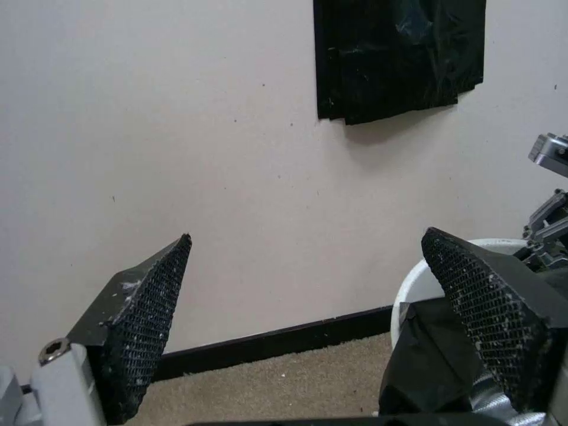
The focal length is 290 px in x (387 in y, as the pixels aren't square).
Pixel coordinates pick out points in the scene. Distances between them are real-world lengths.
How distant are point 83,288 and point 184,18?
46.8 centimetres

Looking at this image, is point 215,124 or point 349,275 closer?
point 215,124

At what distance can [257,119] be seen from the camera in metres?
0.542

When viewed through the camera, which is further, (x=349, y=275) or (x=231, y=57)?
(x=349, y=275)

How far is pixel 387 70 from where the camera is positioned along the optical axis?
0.511 meters

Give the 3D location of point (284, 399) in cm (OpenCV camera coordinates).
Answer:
(0.2, 28.5, 59.7)

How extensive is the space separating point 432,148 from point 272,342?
0.473 m

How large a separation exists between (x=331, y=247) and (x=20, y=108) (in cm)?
61.2

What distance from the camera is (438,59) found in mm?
517

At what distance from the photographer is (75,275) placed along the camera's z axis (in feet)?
1.979

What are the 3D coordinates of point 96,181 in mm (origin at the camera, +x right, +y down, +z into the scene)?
(-358, -50, 550)

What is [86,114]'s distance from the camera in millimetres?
514

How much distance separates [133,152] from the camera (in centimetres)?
54.1

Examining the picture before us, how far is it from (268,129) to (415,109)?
0.915 ft

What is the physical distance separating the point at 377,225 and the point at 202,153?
15.07 inches

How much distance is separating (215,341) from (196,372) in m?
0.076

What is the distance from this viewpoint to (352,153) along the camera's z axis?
58.0 cm

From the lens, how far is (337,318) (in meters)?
0.681

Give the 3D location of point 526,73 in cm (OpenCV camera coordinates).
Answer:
(46.9, -20.6, 55.2)

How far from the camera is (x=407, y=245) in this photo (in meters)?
0.646

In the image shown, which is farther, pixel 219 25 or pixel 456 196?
pixel 456 196
